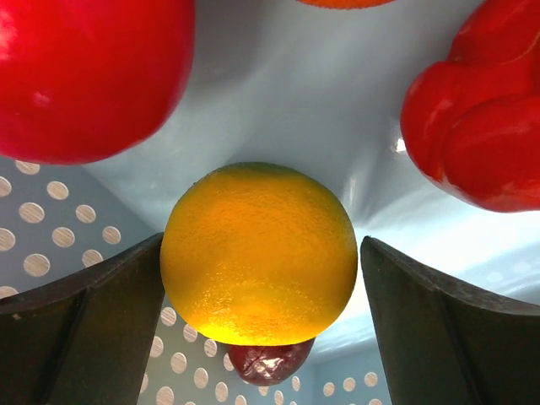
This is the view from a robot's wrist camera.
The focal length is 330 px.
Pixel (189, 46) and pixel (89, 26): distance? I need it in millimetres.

Around 26 millimetres, point to point.

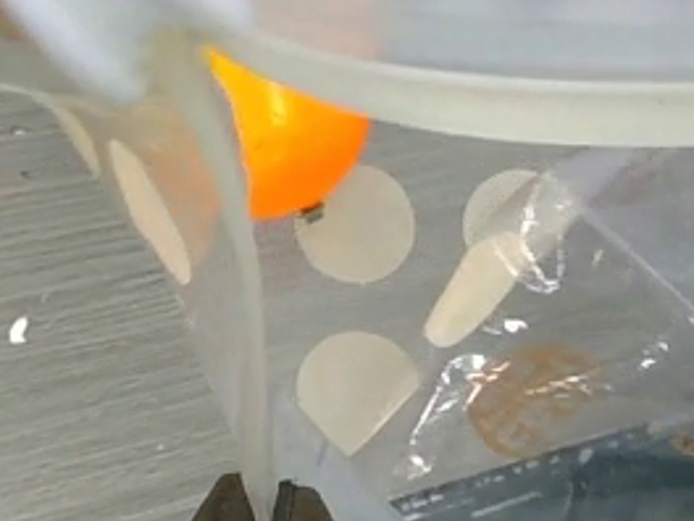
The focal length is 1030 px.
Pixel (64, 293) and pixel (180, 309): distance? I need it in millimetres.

Around 40 millimetres, point to point.

